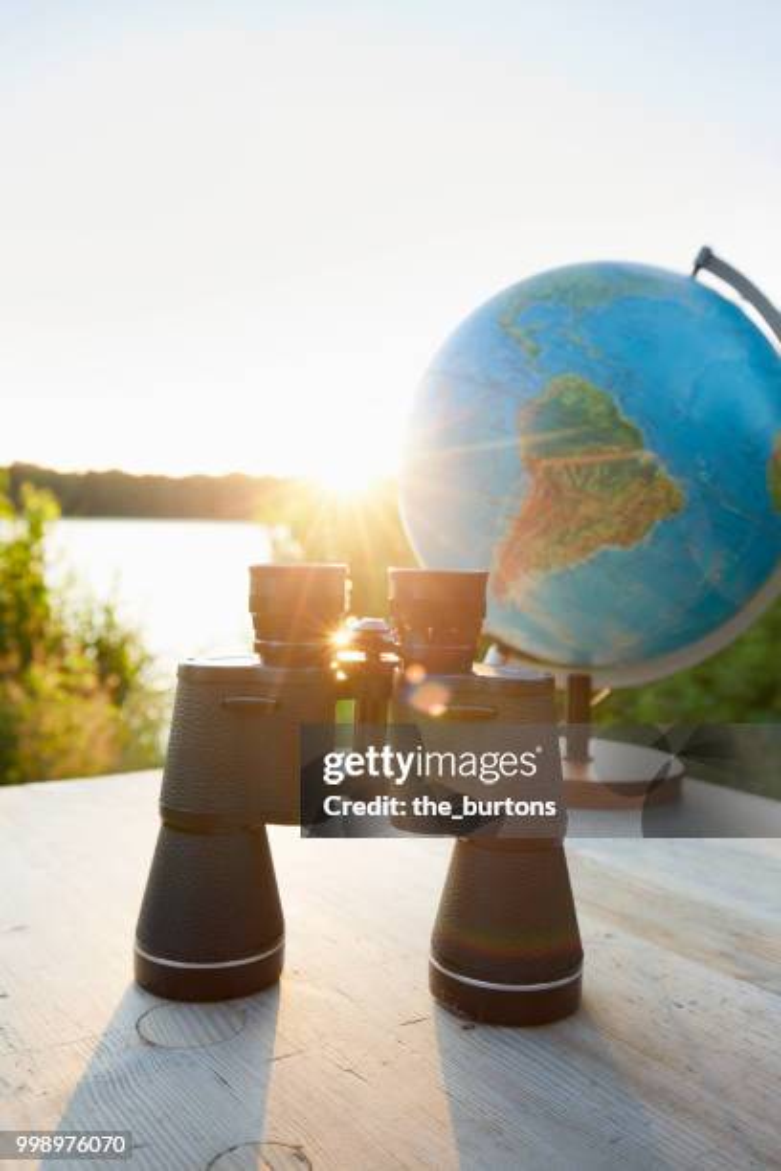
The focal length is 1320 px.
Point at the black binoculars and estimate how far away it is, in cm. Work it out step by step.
Pixel: (263, 787)
Edge pixels: (251, 569), (489, 1020)
Span in the image = √((489 - 251)² + (1020 - 569)²) = 510 px
Actual span ≈ 20.5 cm
Distance = focal length × actual span / span in the image = 1320 × 20.5 / 510 = 53.1 cm
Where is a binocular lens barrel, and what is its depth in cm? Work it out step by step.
Pixel: (439, 617)
Edge pixels: (425, 571), (454, 672)
Span in the image = √((454 - 425)² + (672 - 571)²) = 105 px
Actual span ≈ 4.3 cm
Distance = focal length × actual span / span in the image = 1320 × 4.3 / 105 = 54.1 cm
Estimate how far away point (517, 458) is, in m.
0.782
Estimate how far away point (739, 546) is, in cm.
76.2
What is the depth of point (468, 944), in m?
0.521
